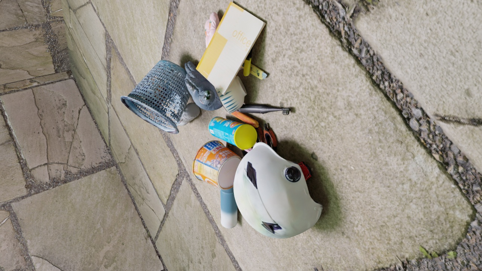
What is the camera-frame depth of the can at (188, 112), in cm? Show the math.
Opposite edges: (193, 102), (181, 125)
True span across the view ~ 10.2 cm
Apparent span = sqrt((193 - 181)**2 + (125 - 102)**2) = 26 px
Focal length ~ 350 px
Distance = focal length * true span / apparent span = 350 * 10.2 / 26 = 137.3 cm
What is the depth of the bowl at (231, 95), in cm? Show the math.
Opposite edges: (222, 105), (244, 86)
True span across the view ~ 8.1 cm
Apparent span = sqrt((244 - 222)**2 + (105 - 86)**2) = 29 px
Distance = focal length * true span / apparent span = 350 * 8.1 / 29 = 97.8 cm
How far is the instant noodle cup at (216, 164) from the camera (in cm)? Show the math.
Opposite edges: (194, 157), (235, 173)
True span across the view ~ 14.5 cm
Apparent span = sqrt((235 - 194)**2 + (173 - 157)**2) = 44 px
Distance = focal length * true span / apparent span = 350 * 14.5 / 44 = 115.3 cm
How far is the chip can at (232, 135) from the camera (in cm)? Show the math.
Opposite edges: (210, 120), (256, 142)
True span across the view ~ 15.2 cm
Apparent span = sqrt((256 - 210)**2 + (142 - 120)**2) = 51 px
Distance = focal length * true span / apparent span = 350 * 15.2 / 51 = 104.3 cm
